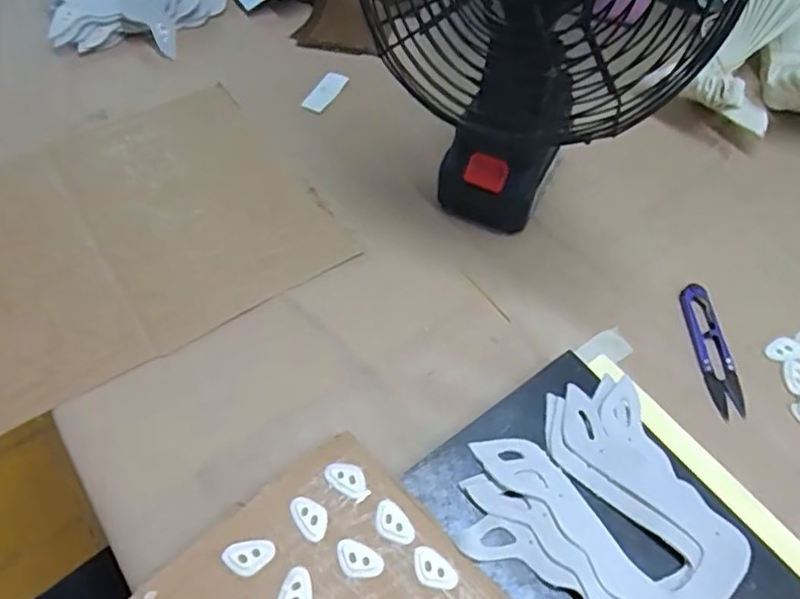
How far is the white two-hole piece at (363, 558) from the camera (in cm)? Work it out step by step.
Opposite edges: (338, 558), (382, 558)
True size: about 2.3 cm
Apparent size = 382 - 338 = 44 px
Focal length: about 610 px
Distance from the camera = focal length * true size / apparent size = 610 * 2.3 / 44 = 31.9 cm
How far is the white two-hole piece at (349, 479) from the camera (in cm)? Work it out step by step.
Opposite edges: (327, 466), (369, 492)
True size: about 2.8 cm
Apparent size = sqrt((369 - 327)^2 + (492 - 466)^2) = 49 px
Distance from the camera = focal length * true size / apparent size = 610 * 2.8 / 49 = 34.9 cm
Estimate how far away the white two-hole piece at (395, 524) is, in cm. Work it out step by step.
Opposite edges: (379, 502), (411, 542)
True size: about 2.8 cm
Apparent size = sqrt((411 - 379)^2 + (542 - 502)^2) = 51 px
Distance from the camera = focal length * true size / apparent size = 610 * 2.8 / 51 = 33.5 cm
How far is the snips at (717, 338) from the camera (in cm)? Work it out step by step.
Opposite edges: (697, 283), (742, 417)
True size: about 9.9 cm
Apparent size = sqrt((742 - 697)^2 + (417 - 283)^2) = 141 px
Distance from the camera = focal length * true size / apparent size = 610 * 9.9 / 141 = 42.8 cm
